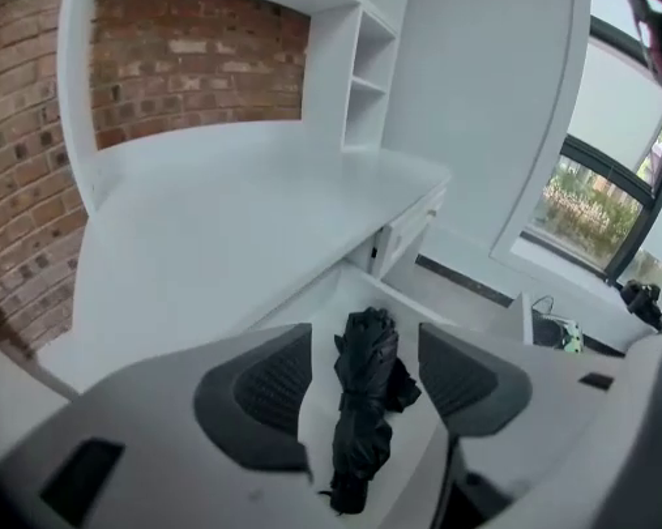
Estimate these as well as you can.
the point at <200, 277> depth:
19.7 centimeters
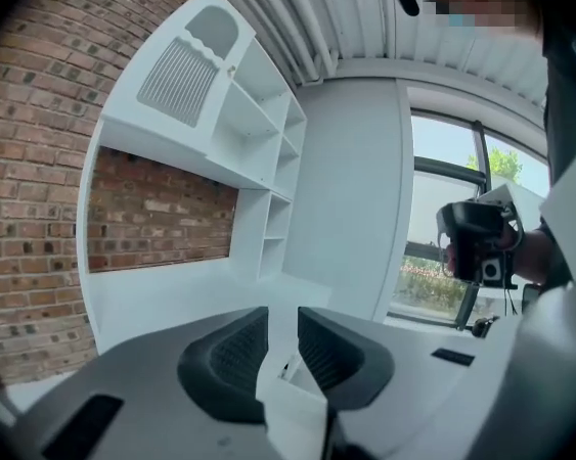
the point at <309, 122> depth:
137.5 centimeters
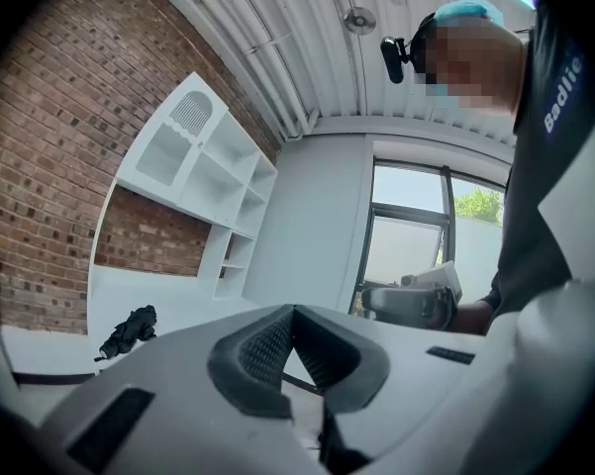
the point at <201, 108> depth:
54.6 centimeters
